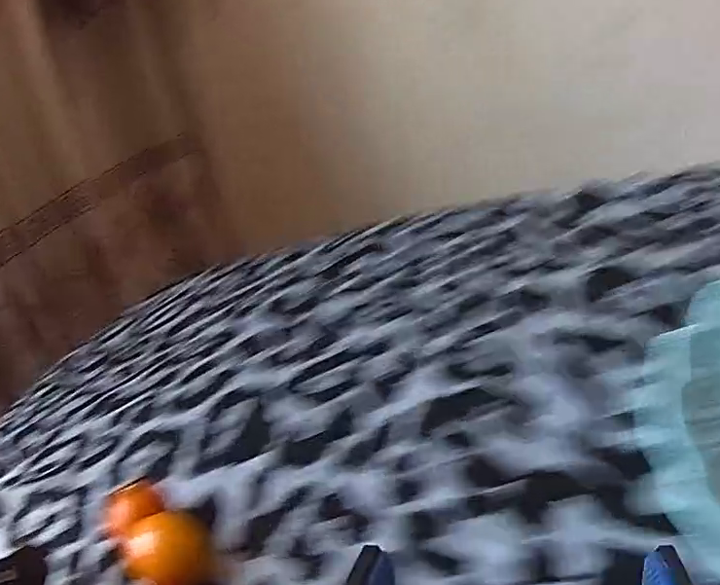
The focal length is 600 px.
If I'm looking through this camera, how far away is the loose oranges @ (165, 543), in centimeters? A rough figure will do. -> 25 centimetres
What is the range offset of the spot at (241, 161) behind the spot at (469, 296), in centimeters? A rough figure will do. -> 85 centimetres
Depth-wise, the spot at (657, 336) or the spot at (585, 91): which comes first? -> The spot at (657, 336)
Who's closer to the camera, the spot at (431, 490) or the spot at (474, 185)? -> The spot at (431, 490)
For this image, determine the depth of the spot at (662, 417). Use centimeters. A rough figure will do. -> 17 centimetres
I want to know how far the loose oranges @ (165, 543) is from the spot at (431, 490). Use centimeters. A rough figure will do. -> 13 centimetres
For the log: distance between the spot at (474, 185) and the spot at (585, 91), in centimeters? A rough figure will do. -> 27 centimetres
